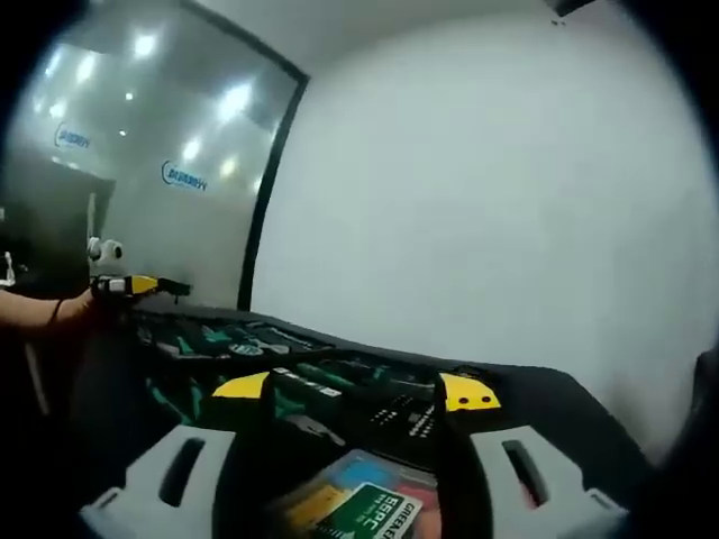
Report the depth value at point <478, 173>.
about 22.8 inches

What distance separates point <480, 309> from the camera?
about 21.1 inches

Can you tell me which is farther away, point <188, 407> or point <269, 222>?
point <269, 222>

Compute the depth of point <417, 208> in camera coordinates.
about 26.6 inches

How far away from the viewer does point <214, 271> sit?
about 37.7 inches

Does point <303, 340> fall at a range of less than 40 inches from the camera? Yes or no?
yes

